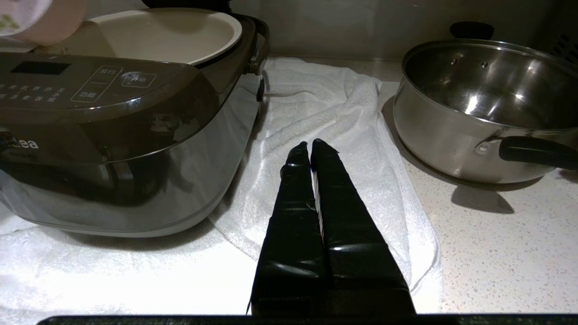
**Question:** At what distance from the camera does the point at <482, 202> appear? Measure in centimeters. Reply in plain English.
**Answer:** From the lens, the point at <482, 202> is about 38.0 centimeters away.

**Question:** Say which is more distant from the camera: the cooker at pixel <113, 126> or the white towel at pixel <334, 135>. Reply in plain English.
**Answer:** In this photo, of the cooker at pixel <113, 126> and the white towel at pixel <334, 135>, the more distant one is the white towel.

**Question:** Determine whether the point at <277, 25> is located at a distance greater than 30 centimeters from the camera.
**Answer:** Yes

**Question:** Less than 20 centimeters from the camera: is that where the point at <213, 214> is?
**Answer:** No

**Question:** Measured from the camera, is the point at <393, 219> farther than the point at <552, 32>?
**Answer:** No

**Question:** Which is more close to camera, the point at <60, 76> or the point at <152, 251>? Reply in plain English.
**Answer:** Of the two, the point at <60, 76> and the point at <152, 251>, the one nearest the camera is the point at <60, 76>.

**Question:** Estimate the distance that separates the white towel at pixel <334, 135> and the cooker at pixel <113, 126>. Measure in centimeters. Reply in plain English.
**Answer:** The estimated distance from the cooker at pixel <113, 126> to the white towel at pixel <334, 135> is 32.4 centimeters.

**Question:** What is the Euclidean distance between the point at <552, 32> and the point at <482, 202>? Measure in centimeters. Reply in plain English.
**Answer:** Between the point at <552, 32> and the point at <482, 202>, the distance is 34.6 centimeters.

